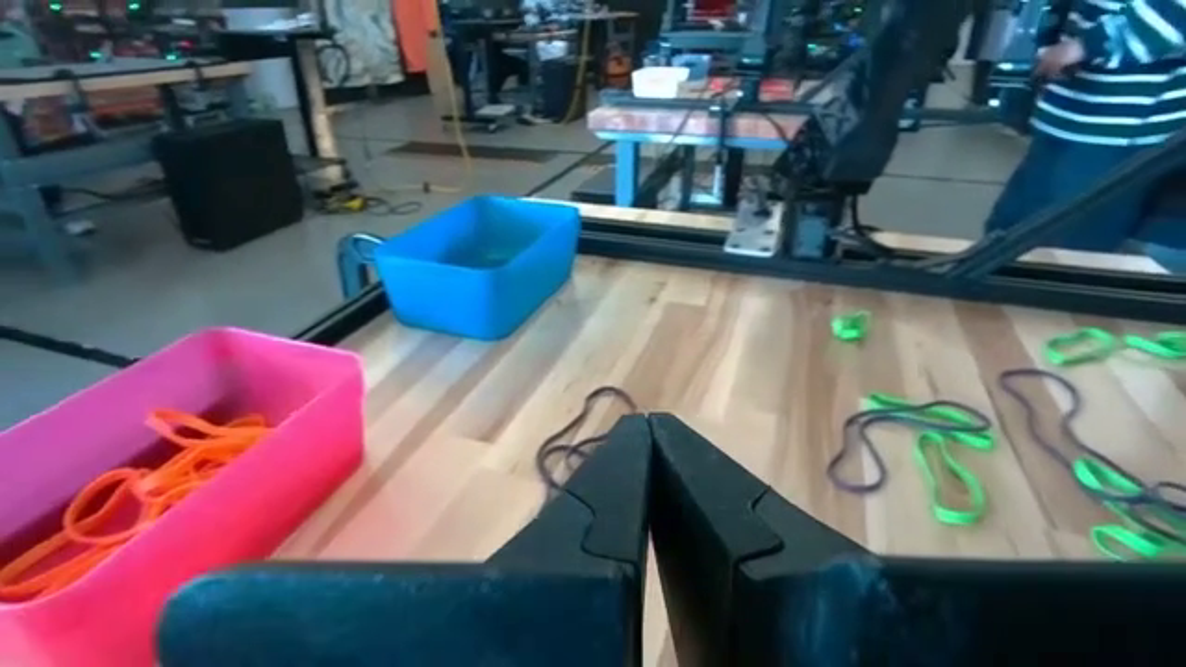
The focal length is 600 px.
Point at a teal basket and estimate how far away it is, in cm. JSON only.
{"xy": [484, 299], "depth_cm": 47.4}
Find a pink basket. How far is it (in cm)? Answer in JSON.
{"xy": [228, 373], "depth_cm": 38.8}
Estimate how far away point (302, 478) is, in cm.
31.5
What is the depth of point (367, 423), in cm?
40.3
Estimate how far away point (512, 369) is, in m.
0.462
